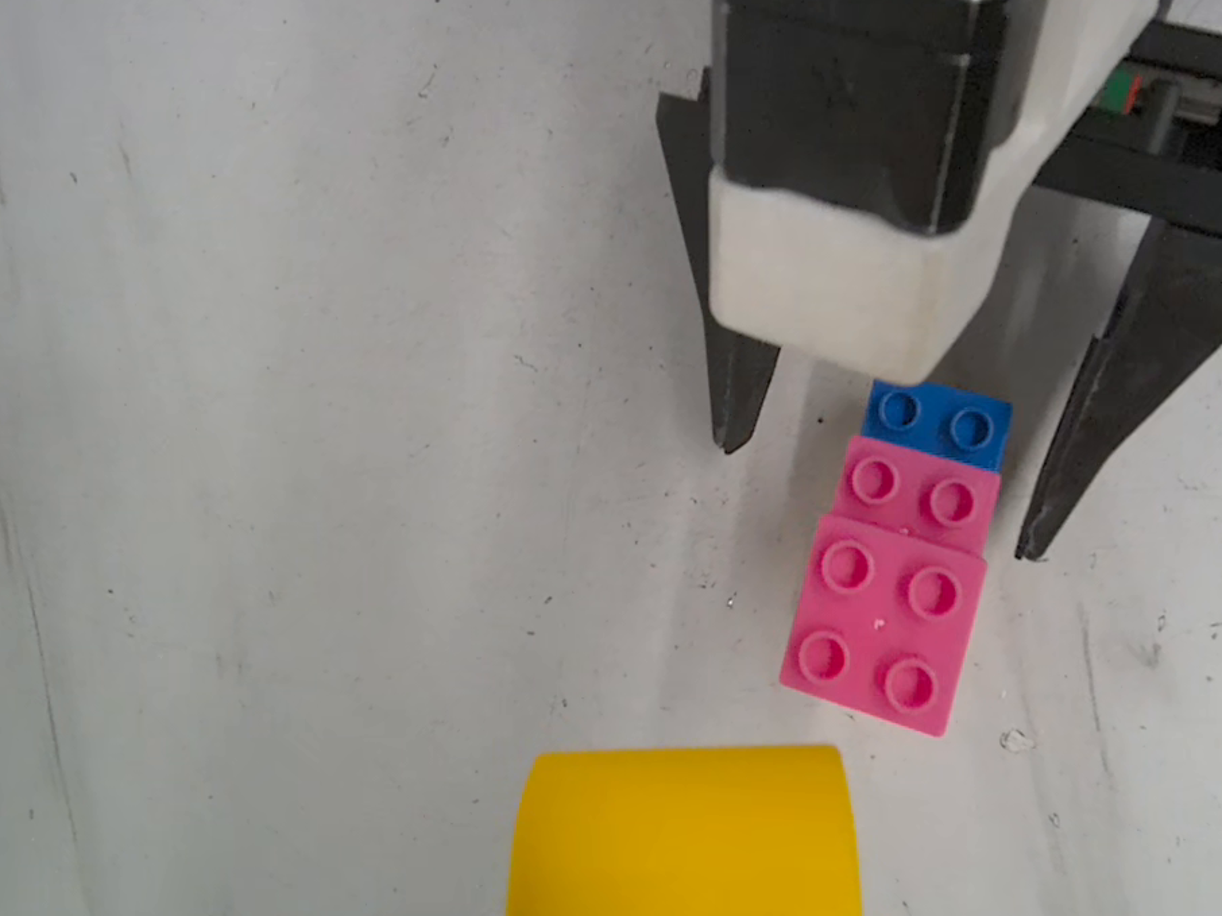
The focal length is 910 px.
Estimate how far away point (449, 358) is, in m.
0.27
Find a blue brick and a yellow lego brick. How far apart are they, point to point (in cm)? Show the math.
Blue brick: pixel (939, 420), depth ≈ 19.7 cm
Yellow lego brick: pixel (687, 881), depth ≈ 8.2 cm
Offset in the image plane ≈ 6.9 cm
Depth offset = 19.7 - 8.2 = 11.5 cm
Straight-line distance = √(offset in the image plane² + depth offset²) = √(6.9² + 11.5²) = 13.4 cm
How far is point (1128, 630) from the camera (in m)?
0.23
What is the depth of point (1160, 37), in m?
0.15
